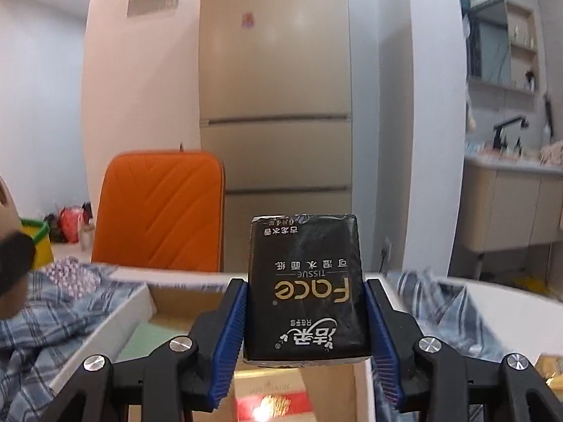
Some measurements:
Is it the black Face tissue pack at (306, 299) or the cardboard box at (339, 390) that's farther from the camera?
Farther: the cardboard box

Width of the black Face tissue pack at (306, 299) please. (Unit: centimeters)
Somewhere near 4.4 centimeters.

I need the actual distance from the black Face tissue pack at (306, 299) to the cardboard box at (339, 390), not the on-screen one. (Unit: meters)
approx 0.171 meters

